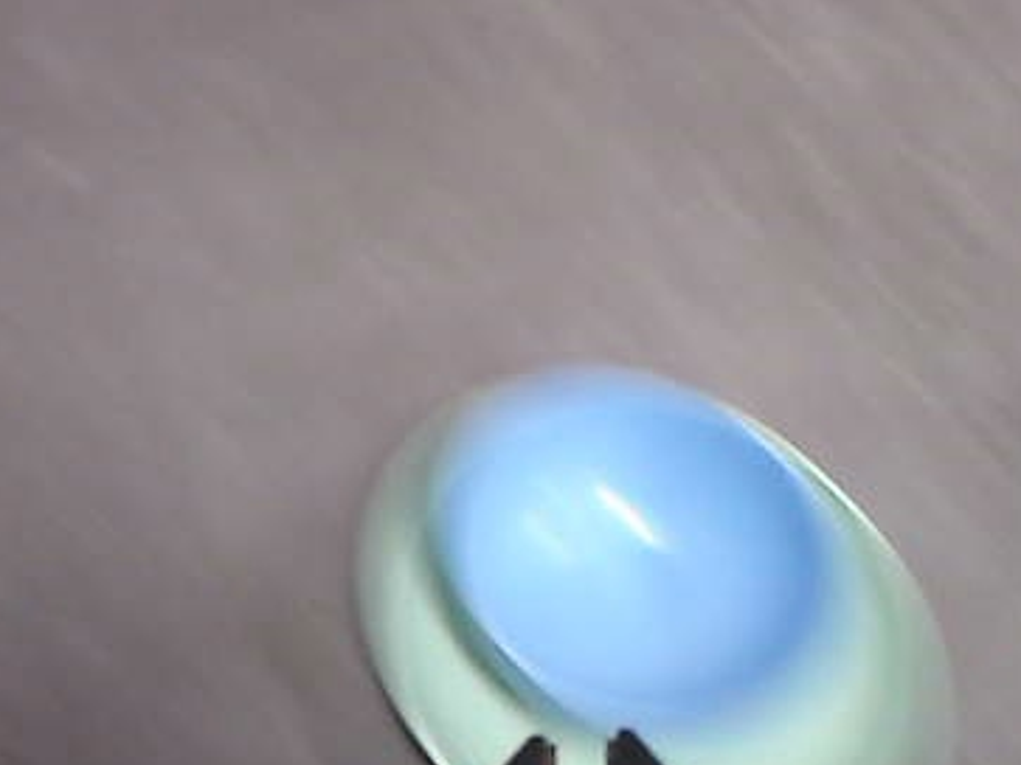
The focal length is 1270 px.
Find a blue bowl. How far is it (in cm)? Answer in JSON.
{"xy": [634, 549], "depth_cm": 48.3}
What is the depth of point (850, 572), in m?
0.492
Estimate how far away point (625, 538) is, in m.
0.484
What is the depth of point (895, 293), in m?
0.622
